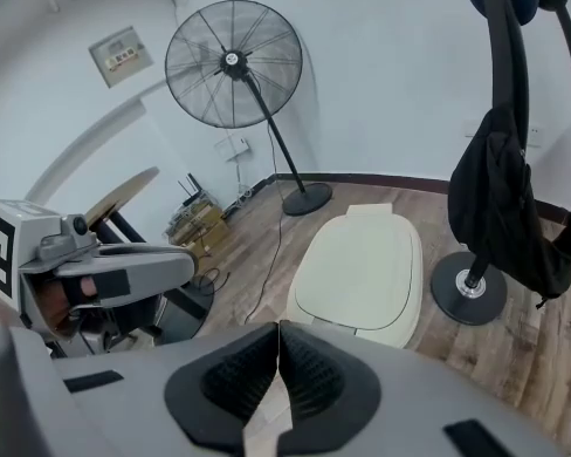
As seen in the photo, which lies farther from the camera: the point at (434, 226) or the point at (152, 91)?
The point at (152, 91).
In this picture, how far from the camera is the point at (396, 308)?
~0.218 m.
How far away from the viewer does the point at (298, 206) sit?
~1.333 m.
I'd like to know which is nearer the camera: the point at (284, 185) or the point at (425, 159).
The point at (425, 159).
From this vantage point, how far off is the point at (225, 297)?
~0.984 m.
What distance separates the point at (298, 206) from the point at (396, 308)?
~1.150 m.
